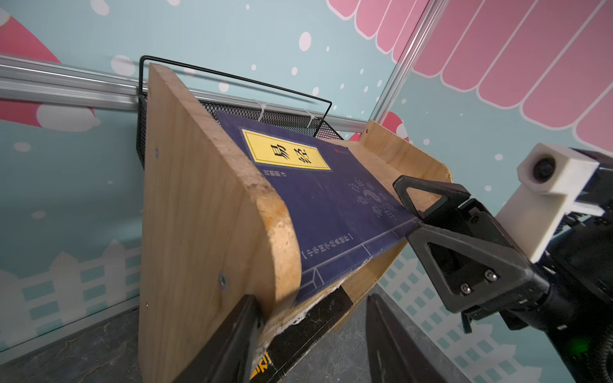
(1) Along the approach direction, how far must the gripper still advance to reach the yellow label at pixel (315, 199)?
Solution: 8.0 cm or so.
